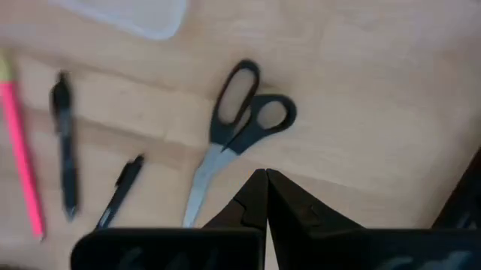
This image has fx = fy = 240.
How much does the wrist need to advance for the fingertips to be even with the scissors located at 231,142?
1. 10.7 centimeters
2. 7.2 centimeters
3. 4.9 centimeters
1. 10.7 centimeters
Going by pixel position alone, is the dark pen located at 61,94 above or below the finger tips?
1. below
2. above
2. above
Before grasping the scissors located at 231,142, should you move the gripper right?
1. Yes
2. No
2. No
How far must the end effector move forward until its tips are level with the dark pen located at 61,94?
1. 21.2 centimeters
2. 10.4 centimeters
2. 10.4 centimeters
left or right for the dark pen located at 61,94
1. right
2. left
2. left
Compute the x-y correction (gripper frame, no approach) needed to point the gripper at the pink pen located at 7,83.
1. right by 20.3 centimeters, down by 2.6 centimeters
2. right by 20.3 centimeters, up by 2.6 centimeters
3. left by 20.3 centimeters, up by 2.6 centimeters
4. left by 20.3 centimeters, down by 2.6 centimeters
3. left by 20.3 centimeters, up by 2.6 centimeters
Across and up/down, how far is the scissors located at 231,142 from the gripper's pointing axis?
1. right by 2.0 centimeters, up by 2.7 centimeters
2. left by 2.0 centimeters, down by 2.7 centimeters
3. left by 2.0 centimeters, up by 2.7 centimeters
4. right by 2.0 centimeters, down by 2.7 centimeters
2. left by 2.0 centimeters, down by 2.7 centimeters
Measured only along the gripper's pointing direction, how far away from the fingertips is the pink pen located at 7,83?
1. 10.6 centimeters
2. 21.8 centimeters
1. 10.6 centimeters
